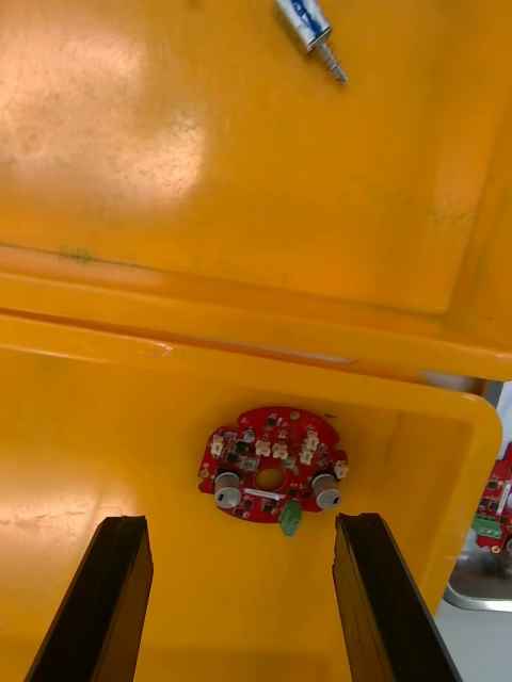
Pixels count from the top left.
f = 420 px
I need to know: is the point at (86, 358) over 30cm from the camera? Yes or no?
no

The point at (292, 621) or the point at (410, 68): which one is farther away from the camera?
Looks like the point at (292, 621).

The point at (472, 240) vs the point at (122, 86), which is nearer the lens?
The point at (122, 86), it seems.

